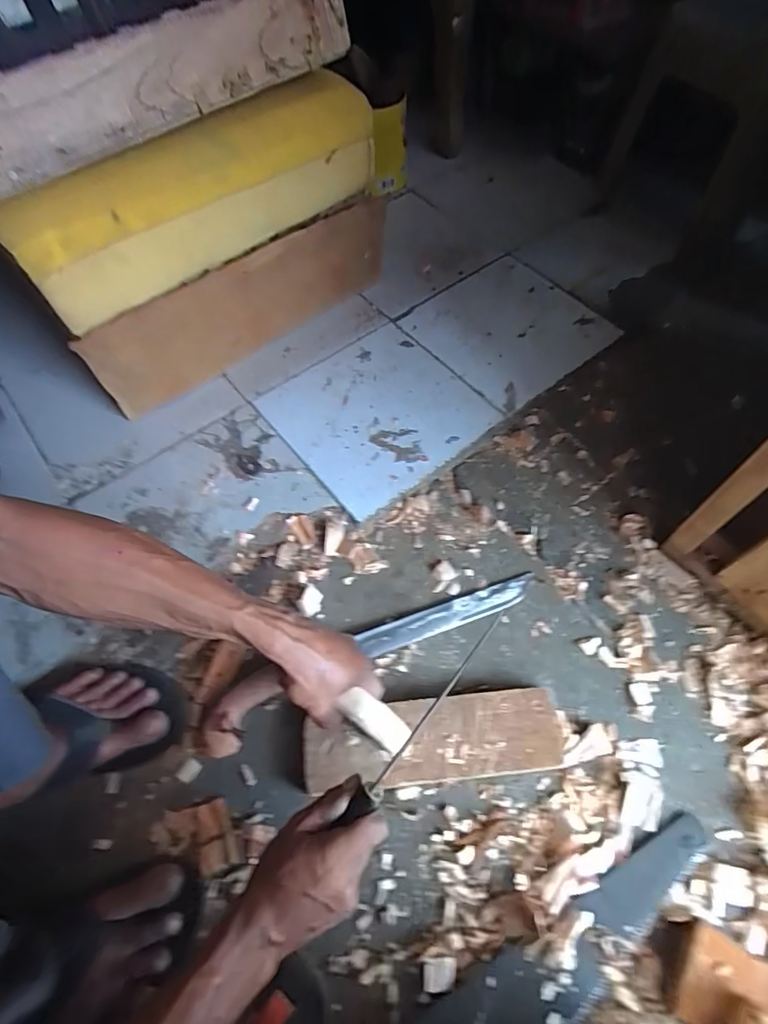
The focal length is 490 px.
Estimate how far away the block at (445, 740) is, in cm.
54.4
